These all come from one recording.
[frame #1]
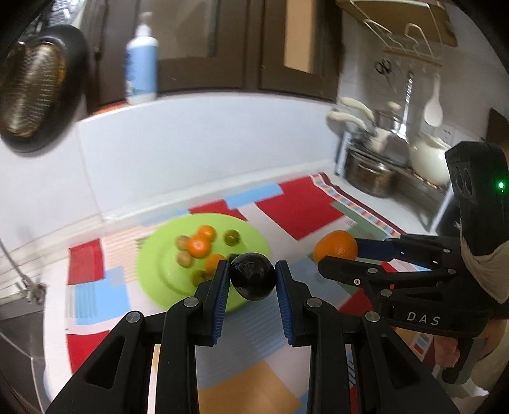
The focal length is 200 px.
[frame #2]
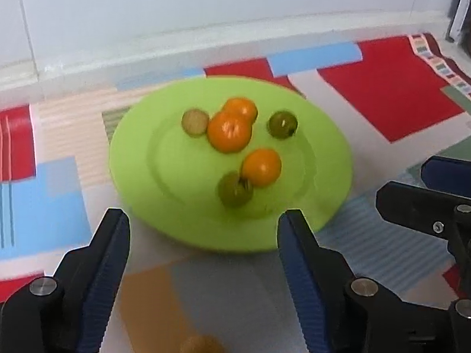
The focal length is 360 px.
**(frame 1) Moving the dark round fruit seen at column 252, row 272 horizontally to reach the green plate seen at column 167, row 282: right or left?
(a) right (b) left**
b

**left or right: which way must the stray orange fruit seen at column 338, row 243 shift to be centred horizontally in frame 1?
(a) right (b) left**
b

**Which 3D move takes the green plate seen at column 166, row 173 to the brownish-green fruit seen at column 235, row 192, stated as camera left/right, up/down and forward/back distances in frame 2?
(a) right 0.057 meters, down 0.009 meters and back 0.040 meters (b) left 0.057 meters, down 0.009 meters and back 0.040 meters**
a

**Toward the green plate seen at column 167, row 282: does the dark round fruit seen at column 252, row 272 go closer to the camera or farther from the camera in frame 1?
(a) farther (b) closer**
a

